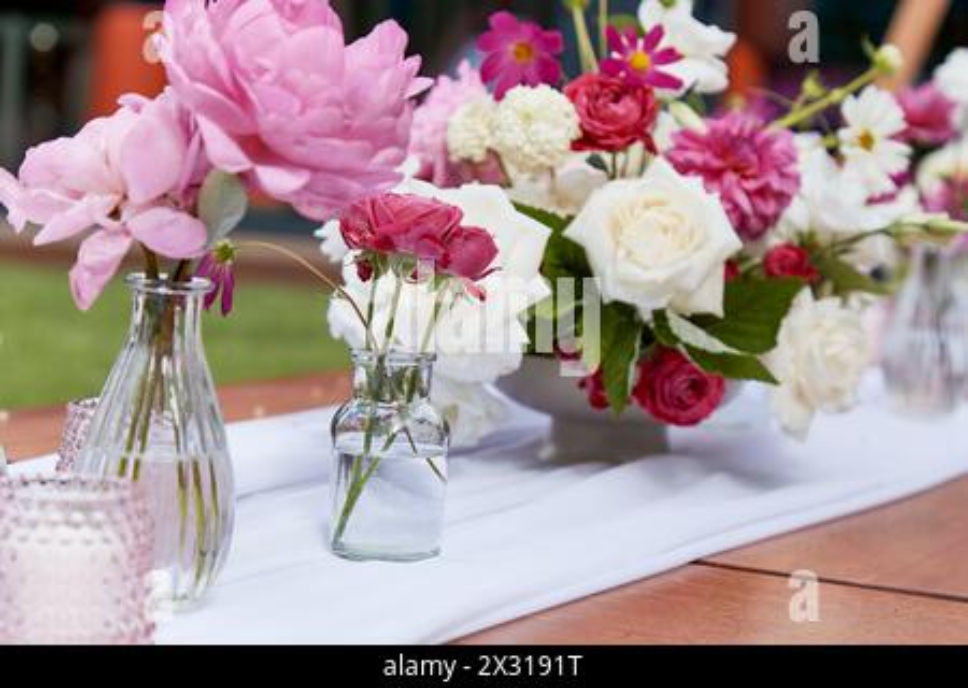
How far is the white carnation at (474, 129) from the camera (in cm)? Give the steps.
Opposite edges: (479, 95), (471, 162)
True size ≈ 4.2 cm
Apparent size = √((479 - 471)² + (162 - 95)²) = 67 px
Focal length ≈ 2660 px
Distance from the camera = focal length × true size / apparent size = 2660 × 4.2 / 67 = 166.7 cm
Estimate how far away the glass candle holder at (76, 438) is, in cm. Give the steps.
Opposite edges: (84, 398), (63, 471)
True size ≈ 3.6 cm
Apparent size = √((84 - 63)² + (471 - 398)²) = 76 px
Distance from the camera = focal length × true size / apparent size = 2660 × 3.6 / 76 = 126.0 cm
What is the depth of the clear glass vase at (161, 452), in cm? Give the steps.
Opposite edges: (134, 272), (174, 603)
True size ≈ 14.9 cm
Apparent size = √((174 - 134)² + (603 - 272)²) = 333 px
Distance from the camera = focal length × true size / apparent size = 2660 × 14.9 / 333 = 119.0 cm
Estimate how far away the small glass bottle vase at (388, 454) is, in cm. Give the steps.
Opposite edges: (390, 350), (388, 560)
True size ≈ 10.6 cm
Apparent size = √((390 - 388)² + (560 - 350)²) = 210 px
Distance from the camera = focal length × true size / apparent size = 2660 × 10.6 / 210 = 134.3 cm
